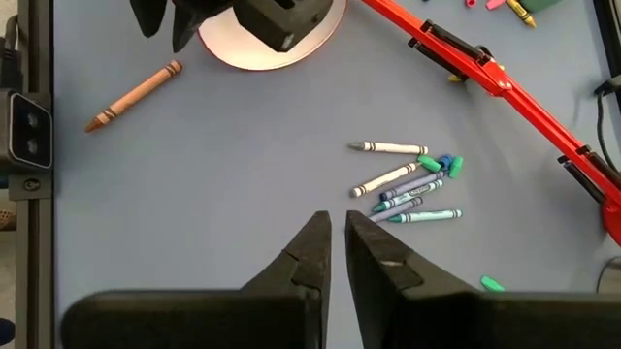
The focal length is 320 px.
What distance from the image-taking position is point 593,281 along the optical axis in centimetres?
39.7

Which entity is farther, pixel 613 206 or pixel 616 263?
pixel 616 263

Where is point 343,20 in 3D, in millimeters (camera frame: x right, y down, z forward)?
(39, -163, 338)

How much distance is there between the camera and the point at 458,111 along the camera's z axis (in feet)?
1.215

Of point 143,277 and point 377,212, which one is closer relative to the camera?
point 143,277

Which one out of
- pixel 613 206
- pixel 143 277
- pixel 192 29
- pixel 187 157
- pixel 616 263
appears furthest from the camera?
pixel 616 263

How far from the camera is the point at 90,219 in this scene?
237 mm

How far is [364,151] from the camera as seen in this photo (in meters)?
0.320

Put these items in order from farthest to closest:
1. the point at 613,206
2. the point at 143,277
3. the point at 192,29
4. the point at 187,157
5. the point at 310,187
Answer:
the point at 613,206 → the point at 310,187 → the point at 187,157 → the point at 143,277 → the point at 192,29

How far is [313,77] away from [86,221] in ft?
0.759

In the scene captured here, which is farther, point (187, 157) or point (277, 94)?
point (277, 94)

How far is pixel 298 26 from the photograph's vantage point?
14.9cm

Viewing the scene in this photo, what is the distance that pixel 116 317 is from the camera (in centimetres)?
3.6

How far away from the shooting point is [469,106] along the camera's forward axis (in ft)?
1.237

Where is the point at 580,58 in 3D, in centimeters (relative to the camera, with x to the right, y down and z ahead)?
(40.5, -16.9, 46.5)

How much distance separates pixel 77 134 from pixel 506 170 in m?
0.441

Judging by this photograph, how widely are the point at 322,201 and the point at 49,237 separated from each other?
213mm

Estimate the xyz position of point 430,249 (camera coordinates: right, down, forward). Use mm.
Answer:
(127, 80, 327)

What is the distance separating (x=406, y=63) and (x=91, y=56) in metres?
0.305

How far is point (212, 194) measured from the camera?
0.267m

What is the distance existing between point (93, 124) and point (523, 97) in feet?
1.411

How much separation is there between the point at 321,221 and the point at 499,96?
1.167 ft

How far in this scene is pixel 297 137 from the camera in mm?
300
